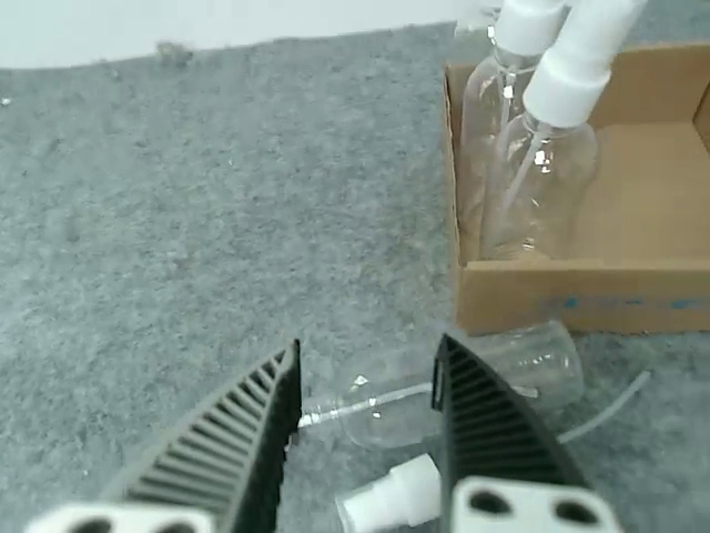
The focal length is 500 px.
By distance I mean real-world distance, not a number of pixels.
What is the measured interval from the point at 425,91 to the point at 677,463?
259mm

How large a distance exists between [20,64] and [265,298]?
35.3 centimetres

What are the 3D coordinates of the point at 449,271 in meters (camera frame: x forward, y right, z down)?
(0.255, 0.050, 0.001)

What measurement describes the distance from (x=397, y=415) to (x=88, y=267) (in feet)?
0.651

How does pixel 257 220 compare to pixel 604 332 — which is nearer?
pixel 604 332

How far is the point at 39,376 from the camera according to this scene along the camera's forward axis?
24.9 cm

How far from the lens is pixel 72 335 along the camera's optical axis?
0.261 metres

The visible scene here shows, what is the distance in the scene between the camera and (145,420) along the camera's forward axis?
0.228 meters

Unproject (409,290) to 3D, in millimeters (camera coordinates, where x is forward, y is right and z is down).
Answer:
(256, 29, 10)

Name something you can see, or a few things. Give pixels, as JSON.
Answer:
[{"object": "small tuft", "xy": [169, 51]}]

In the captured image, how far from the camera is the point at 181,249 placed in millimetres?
290

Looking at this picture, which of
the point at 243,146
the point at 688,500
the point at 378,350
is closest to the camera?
the point at 688,500

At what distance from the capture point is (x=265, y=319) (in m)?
0.256

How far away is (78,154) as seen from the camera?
0.351m

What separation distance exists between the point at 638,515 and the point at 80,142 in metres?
0.391

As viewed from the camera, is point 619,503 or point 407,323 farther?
point 407,323

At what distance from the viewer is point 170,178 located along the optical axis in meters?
0.326

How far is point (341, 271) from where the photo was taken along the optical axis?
0.876 ft
